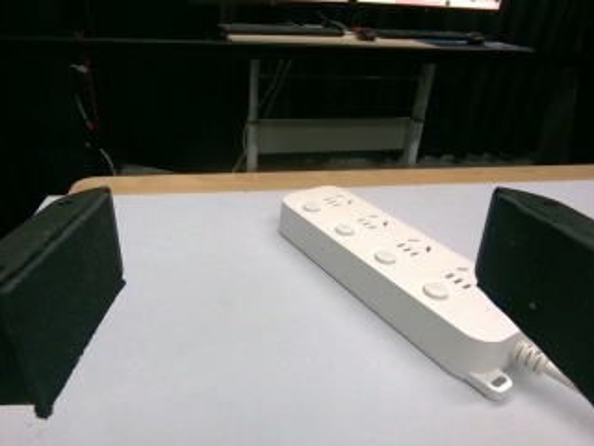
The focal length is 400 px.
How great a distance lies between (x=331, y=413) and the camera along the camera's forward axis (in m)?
0.21

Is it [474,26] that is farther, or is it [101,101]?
[474,26]

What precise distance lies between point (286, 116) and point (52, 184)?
1.26 meters

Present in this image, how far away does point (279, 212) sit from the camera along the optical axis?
0.40m

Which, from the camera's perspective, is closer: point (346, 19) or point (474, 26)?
point (346, 19)

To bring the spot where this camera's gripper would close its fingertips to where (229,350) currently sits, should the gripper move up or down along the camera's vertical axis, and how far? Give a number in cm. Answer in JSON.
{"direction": "down", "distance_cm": 7.4}

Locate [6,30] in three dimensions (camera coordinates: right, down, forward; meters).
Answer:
(-0.816, -0.540, 1.070)

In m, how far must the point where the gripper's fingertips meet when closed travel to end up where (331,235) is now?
0.20

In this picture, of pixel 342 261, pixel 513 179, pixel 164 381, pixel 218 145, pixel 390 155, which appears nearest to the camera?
pixel 164 381

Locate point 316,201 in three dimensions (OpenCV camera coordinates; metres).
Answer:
(0.017, -0.019, 0.359)

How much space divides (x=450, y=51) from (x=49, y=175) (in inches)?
53.12

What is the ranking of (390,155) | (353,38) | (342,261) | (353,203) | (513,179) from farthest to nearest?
1. (390,155)
2. (353,38)
3. (513,179)
4. (353,203)
5. (342,261)

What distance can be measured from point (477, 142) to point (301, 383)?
2.79 metres

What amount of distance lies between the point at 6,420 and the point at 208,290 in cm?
13.6

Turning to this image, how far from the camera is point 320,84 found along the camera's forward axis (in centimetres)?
217.8

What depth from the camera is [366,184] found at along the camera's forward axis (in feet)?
1.68

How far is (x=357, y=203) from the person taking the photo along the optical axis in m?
0.36

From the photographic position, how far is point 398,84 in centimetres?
227.5

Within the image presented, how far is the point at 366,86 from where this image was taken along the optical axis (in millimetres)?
2238

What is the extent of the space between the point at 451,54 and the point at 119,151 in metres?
1.61

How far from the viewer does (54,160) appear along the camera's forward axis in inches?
51.94

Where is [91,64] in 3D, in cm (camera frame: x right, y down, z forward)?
(-96.7, -74.9, 182.9)

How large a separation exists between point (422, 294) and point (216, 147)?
1969mm

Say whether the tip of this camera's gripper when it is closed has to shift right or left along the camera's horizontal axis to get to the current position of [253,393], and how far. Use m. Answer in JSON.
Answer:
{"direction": "left", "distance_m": 0.026}

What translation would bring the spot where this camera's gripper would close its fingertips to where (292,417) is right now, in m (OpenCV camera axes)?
(-0.005, 0.097, 0.093)

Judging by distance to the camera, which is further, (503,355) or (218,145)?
(218,145)

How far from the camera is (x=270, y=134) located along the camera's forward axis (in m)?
1.84
